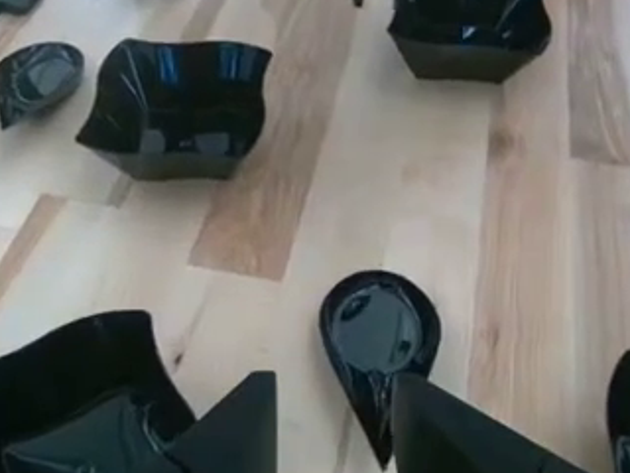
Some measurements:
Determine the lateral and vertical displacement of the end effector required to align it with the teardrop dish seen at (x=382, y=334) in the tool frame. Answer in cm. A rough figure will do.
Right by 4 cm and down by 6 cm

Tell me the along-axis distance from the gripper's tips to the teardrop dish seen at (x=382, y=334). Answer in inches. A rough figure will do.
6 in

